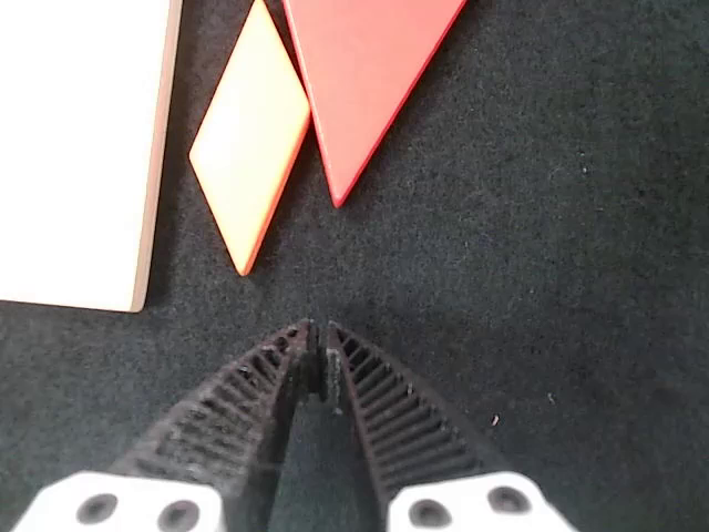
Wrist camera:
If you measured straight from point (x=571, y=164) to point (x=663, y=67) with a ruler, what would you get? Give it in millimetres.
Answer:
Approximately 39 mm
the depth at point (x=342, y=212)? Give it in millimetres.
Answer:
Approximately 137 mm
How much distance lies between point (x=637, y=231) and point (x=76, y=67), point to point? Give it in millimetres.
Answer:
Approximately 158 mm
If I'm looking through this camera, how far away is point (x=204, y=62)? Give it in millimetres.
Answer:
Approximately 139 mm
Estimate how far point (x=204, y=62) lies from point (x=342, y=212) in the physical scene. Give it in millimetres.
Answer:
Approximately 56 mm
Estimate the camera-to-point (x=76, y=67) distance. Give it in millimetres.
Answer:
Approximately 136 mm
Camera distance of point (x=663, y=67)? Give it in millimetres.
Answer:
Approximately 141 mm
